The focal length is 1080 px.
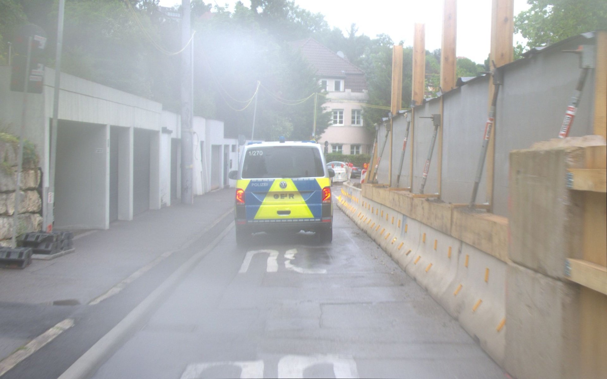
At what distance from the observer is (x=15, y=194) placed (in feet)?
49.9

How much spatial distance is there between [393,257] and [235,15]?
54558 millimetres

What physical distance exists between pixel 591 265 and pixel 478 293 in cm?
432

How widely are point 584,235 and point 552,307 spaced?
0.72m

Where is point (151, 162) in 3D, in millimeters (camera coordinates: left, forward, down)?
(4189, 30288, -633)

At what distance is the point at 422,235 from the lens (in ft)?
51.5

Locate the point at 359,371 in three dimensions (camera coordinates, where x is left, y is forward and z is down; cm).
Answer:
(-42, 783, 133)

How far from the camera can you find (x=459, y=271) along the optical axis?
1174 cm

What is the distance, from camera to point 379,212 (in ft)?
80.0

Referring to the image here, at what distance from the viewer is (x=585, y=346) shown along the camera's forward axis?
20.5ft

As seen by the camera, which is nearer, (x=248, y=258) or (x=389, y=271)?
(x=389, y=271)

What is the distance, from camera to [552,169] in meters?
6.88

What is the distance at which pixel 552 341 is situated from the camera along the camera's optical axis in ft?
22.2

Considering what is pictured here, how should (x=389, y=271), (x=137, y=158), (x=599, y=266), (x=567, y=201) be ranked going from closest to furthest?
(x=599, y=266) < (x=567, y=201) < (x=389, y=271) < (x=137, y=158)

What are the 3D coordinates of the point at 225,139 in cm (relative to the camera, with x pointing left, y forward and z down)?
(379, 5413, -228)

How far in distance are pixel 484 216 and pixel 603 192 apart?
4305mm

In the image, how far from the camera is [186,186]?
134 ft

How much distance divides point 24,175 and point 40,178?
613 mm

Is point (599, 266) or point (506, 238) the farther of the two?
point (506, 238)

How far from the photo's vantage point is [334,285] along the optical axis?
1322 cm

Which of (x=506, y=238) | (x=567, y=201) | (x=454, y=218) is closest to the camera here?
(x=567, y=201)

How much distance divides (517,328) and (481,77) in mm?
6232

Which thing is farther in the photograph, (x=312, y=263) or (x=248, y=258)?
(x=248, y=258)
